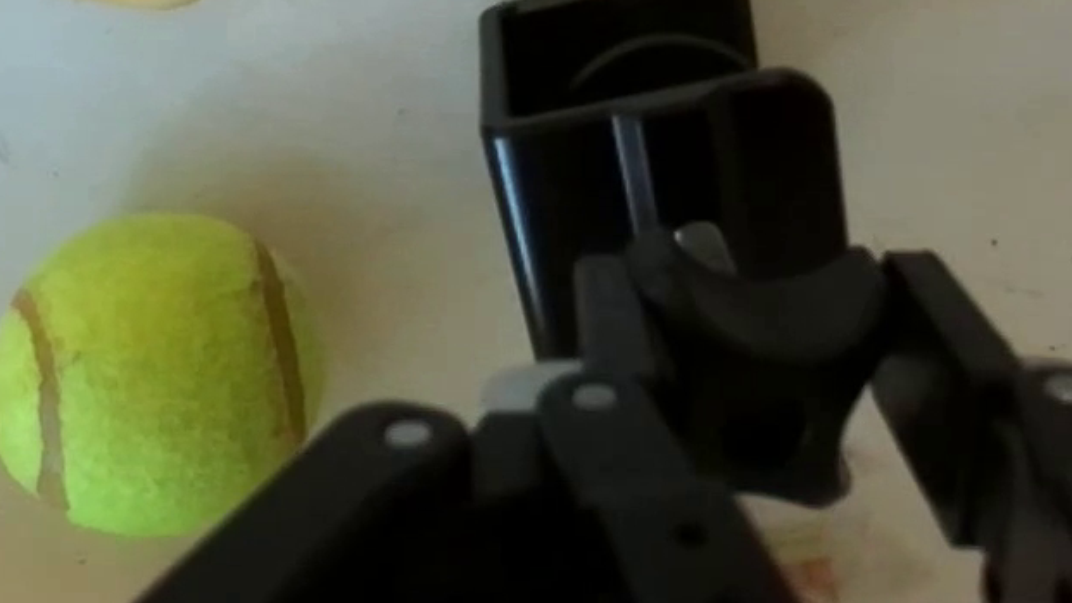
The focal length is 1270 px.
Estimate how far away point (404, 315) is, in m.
0.278
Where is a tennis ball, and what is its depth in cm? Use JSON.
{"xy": [157, 360], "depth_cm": 22.0}
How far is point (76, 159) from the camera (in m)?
0.262
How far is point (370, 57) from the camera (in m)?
0.257
